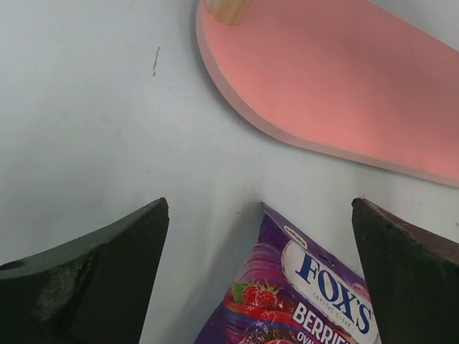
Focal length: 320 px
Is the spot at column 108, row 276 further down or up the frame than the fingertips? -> down
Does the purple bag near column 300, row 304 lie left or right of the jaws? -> right
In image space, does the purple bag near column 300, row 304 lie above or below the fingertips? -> below
